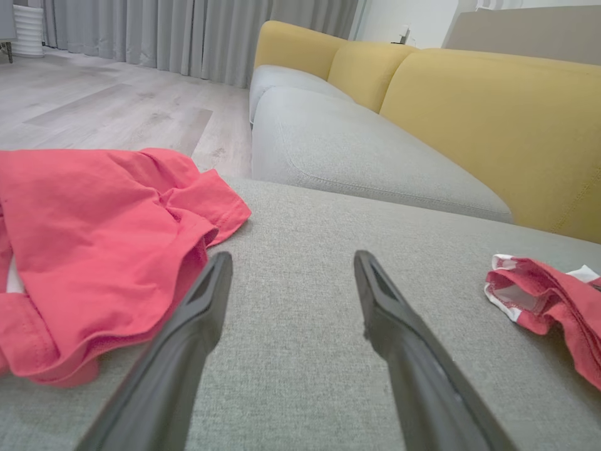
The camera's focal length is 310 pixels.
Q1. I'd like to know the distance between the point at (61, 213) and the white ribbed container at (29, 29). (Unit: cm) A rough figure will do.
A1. 324 centimeters.

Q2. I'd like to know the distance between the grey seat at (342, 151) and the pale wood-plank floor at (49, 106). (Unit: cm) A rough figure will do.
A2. 168 centimeters.

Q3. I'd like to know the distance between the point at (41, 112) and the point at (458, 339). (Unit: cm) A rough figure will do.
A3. 194 centimeters.

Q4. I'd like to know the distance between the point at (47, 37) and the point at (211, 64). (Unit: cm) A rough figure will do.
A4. 159 centimeters.

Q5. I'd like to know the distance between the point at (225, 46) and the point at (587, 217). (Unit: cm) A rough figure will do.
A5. 347 centimeters.

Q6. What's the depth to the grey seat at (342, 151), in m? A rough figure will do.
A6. 0.67 meters.

